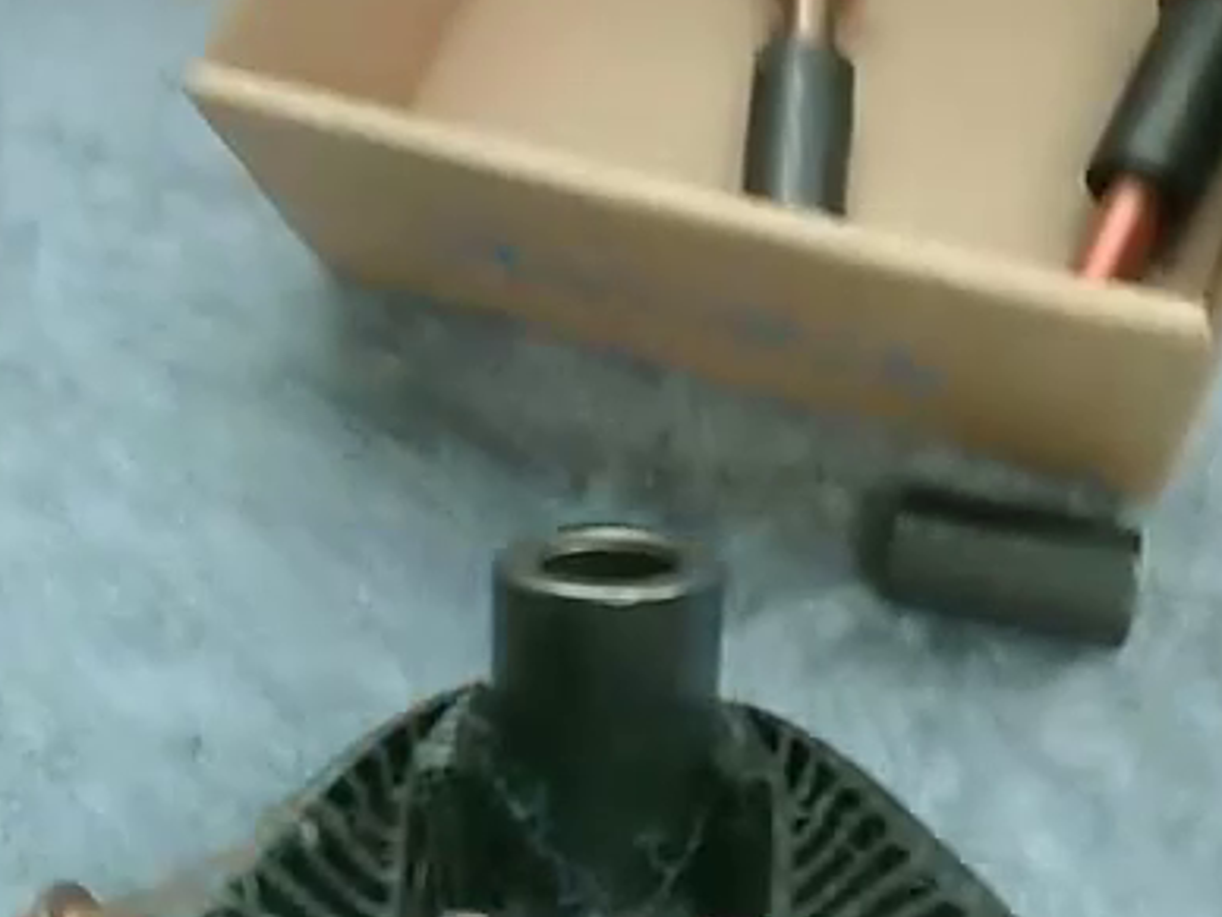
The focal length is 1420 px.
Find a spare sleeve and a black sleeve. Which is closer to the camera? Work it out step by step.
Spare sleeve: pixel (1006, 562), depth ≈ 20.1 cm
Black sleeve: pixel (606, 619), depth ≈ 10.3 cm
Compare the depths: 10.3 < 20.1
Closer: black sleeve
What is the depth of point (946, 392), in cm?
20.5
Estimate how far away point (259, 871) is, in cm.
9.8
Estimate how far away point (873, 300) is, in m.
0.189
